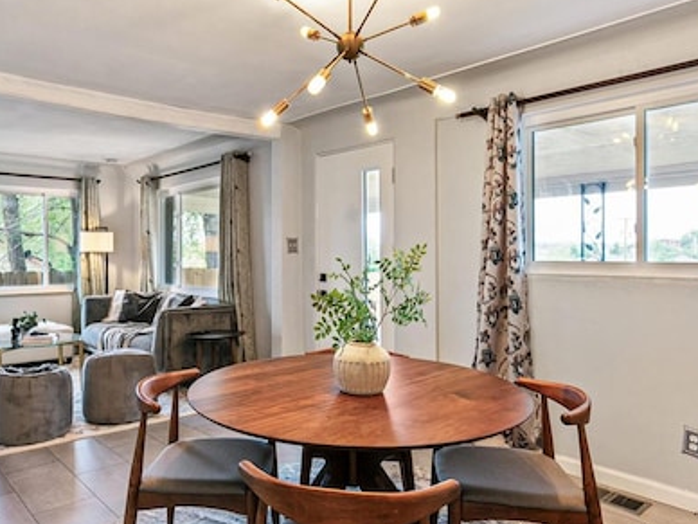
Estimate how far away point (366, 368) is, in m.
1.915
